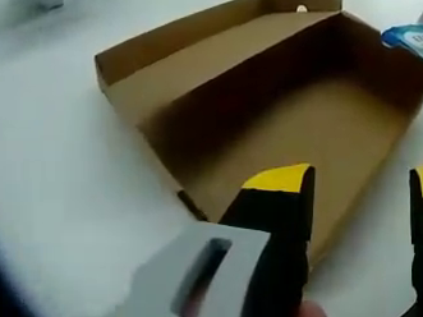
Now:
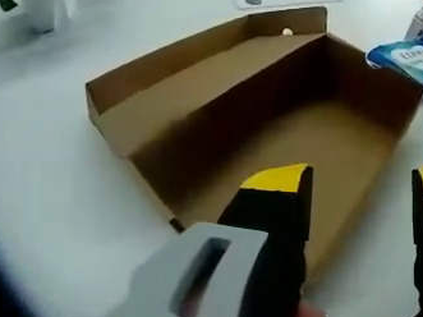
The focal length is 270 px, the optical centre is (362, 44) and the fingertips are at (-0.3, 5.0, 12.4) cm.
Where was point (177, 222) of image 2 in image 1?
[185, 194]
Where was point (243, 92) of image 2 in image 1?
[256, 65]
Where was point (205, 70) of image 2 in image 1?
[218, 44]
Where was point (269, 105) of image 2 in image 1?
[283, 78]
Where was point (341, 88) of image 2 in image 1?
[357, 64]
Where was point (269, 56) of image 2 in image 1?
[282, 32]
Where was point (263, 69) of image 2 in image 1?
[277, 44]
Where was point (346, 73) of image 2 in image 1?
[361, 50]
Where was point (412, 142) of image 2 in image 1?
[421, 125]
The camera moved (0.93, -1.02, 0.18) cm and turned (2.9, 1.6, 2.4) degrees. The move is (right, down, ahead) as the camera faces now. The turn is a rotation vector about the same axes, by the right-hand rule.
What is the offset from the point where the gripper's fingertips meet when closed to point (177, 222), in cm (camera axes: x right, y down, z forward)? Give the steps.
In image 1: (185, 194)
Lens distortion: too large to triangulate
Depth by eye ≈ 11.4 cm
Right of the camera ≈ -12.0 cm
Down from the camera ≈ 11.5 cm
Offset = (right, down, depth) - fingertips = (-12.0, 11.5, 11.4) - (-0.3, 5.0, 12.4) = (-11.7, 6.5, -1.0) cm
Between the fingers? no
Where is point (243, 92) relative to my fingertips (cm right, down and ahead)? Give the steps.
In image 1: (256, 65)
Lens distortion: too large to triangulate
Depth by eye ≈ 26.1 cm
Right of the camera ≈ -12.5 cm
Down from the camera ≈ 5.1 cm
Offset = (right, down, depth) - fingertips = (-12.5, 5.1, 26.1) - (-0.3, 5.0, 12.4) = (-12.2, 0.1, 13.7) cm
Between the fingers? no
